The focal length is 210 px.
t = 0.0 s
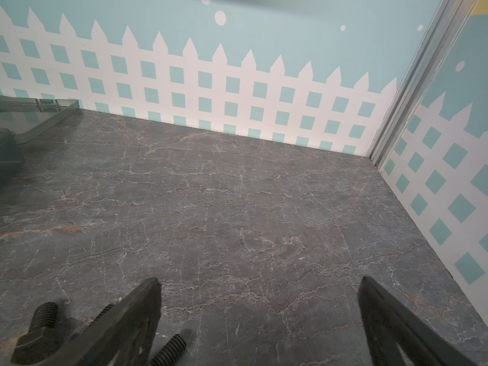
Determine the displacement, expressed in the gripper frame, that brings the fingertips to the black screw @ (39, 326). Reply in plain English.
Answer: Head 16 cm left, 7 cm down and 3 cm forward.
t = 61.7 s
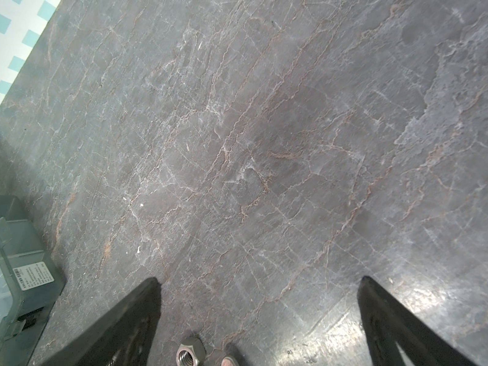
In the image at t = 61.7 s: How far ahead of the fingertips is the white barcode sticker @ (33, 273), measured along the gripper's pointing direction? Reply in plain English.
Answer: Around 12 cm to go.
